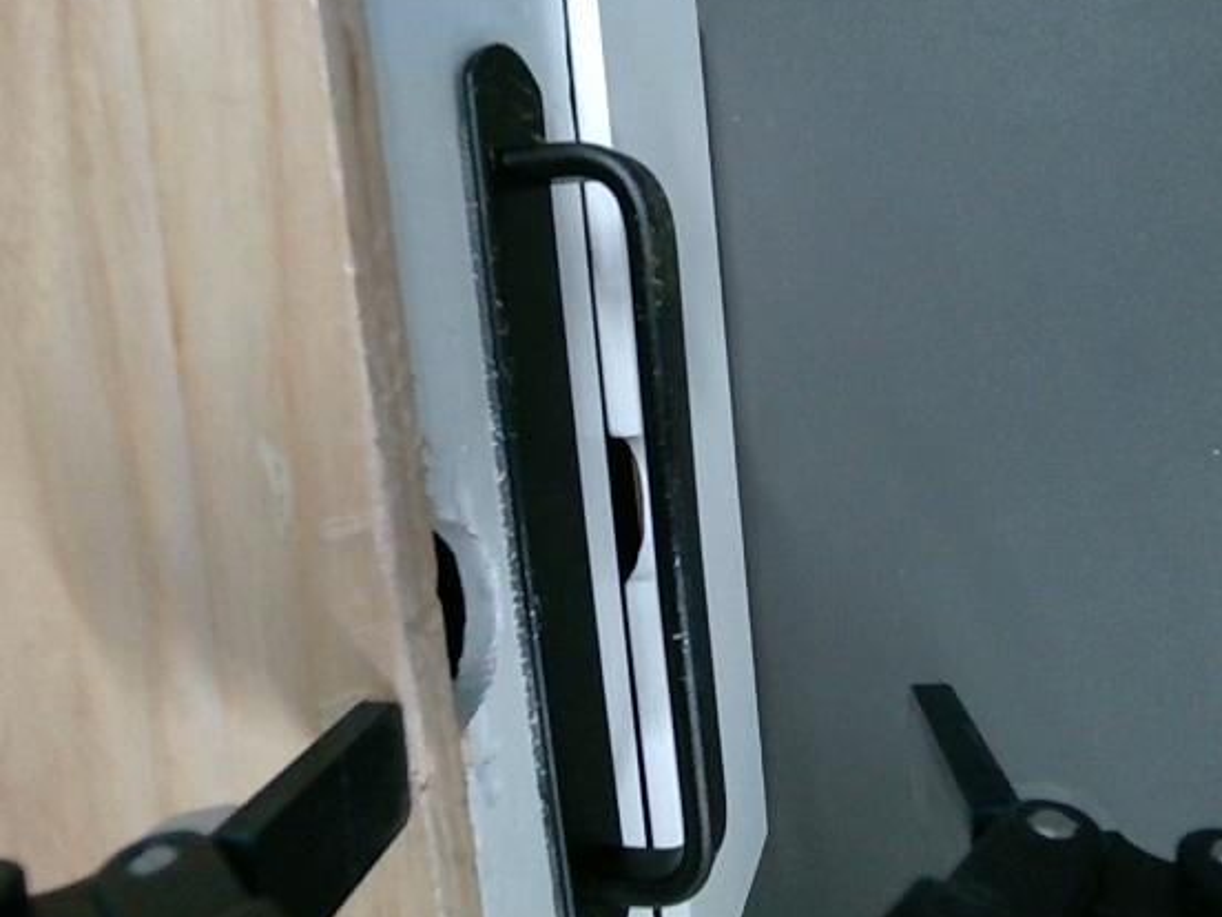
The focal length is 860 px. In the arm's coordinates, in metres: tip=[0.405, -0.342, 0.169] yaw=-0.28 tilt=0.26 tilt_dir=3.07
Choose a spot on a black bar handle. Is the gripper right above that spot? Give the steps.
Black bar handle: at (632, 876)
Spot straight below the gripper: (686, 704)
Gap right in the image ≈ -0.015 m
Gap up in the image ≈ -0.046 m
Image right, in the arm's axes = (cos(yaw), sin(yaw)) = (cos(-0.28), sin(-0.28)) = (0.961, -0.276)
Image up, in the arm's axes = (-sin(yaw), cos(yaw)) = (0.276, 0.961)
Move = gap right × image right + gap up × image up = -0.015 × (0.961, -0.276) + (-0.046) × (0.276, 0.961) = (-0.027, -0.040) m
Goal = tip + move = (0.405, -0.342) + (-0.027, -0.040) = (0.378, -0.382) m
Distance to move = √((-0.027)² + (-0.040)²) = 0.048 m
Lined up (within 0.02 m)? 0.048 ≥ 0.02, so no
